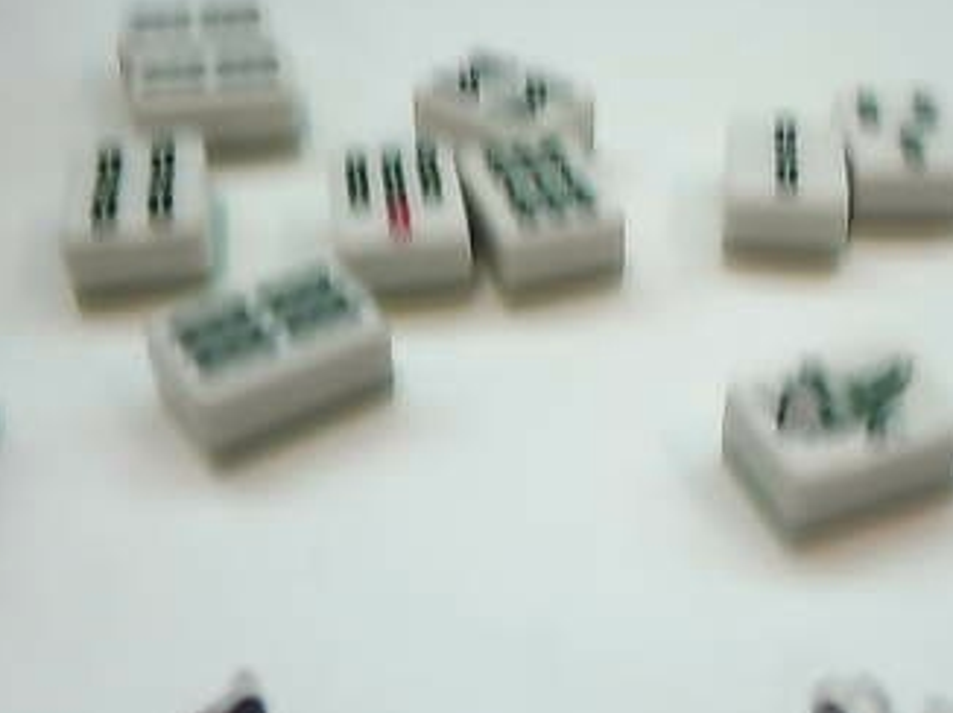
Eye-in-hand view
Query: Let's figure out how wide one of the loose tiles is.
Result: 3.1 cm
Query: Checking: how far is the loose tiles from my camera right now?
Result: 31.6 cm
